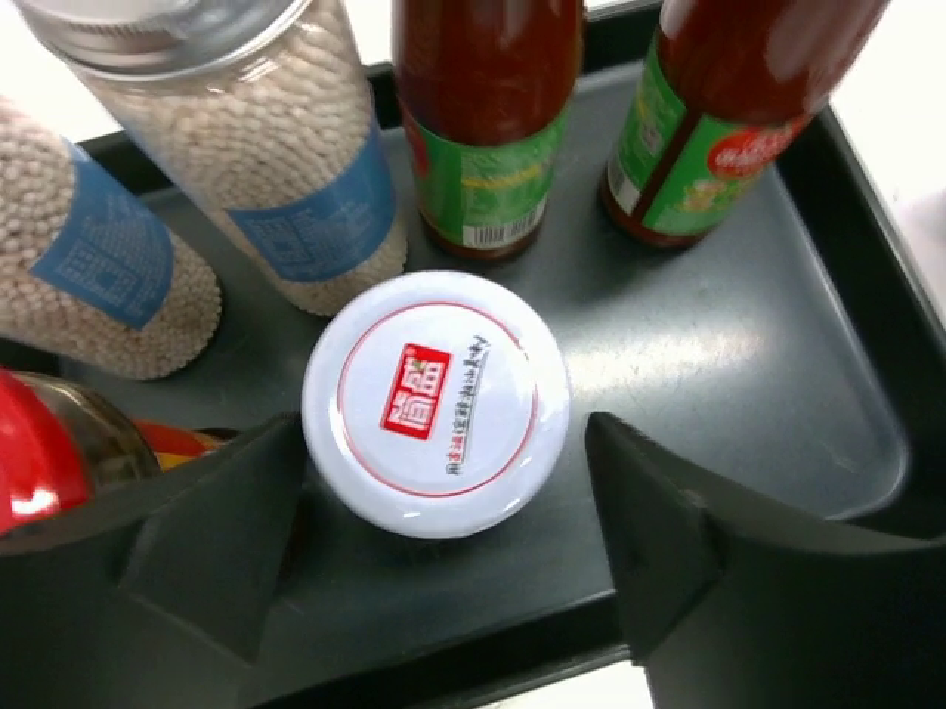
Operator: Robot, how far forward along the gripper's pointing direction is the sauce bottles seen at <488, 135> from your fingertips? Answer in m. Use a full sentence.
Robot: Depth-wise, along the approach, the sauce bottles seen at <488, 135> lies in front of the fingers by 0.064 m.
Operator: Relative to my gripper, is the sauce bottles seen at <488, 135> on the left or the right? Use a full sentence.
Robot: With respect to the fingers, the sauce bottles seen at <488, 135> is located on the right.
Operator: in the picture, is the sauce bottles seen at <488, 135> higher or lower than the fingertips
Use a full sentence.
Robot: The sauce bottles seen at <488, 135> is higher in the picture.
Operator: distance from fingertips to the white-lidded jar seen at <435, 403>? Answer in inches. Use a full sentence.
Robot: The gap from the gripper tips to the white-lidded jar seen at <435, 403> is around 0.9 in.
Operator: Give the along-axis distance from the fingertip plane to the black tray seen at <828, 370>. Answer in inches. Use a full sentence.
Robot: Looking down the gripper's axis, the fingertips are behind the black tray seen at <828, 370> by 2.3 in.
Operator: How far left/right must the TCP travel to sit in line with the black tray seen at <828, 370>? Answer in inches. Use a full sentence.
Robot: Lining my fingers up with the black tray seen at <828, 370> takes a sideways move of 5.9 in to the right.
